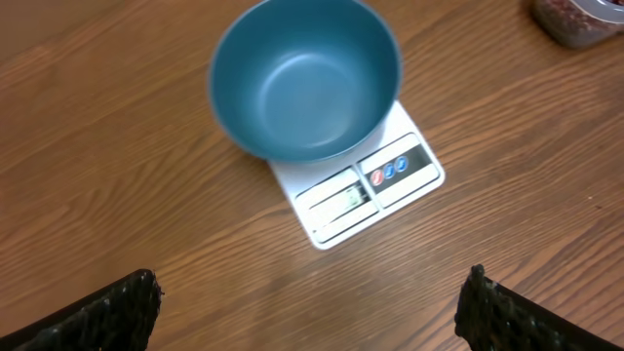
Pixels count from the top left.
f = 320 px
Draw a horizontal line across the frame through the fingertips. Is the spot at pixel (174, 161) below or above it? above
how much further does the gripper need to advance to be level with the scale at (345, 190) 21.5cm
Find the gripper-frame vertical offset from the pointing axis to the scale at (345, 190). down by 8.4cm
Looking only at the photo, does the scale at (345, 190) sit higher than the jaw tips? yes
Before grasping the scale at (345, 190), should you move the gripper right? yes
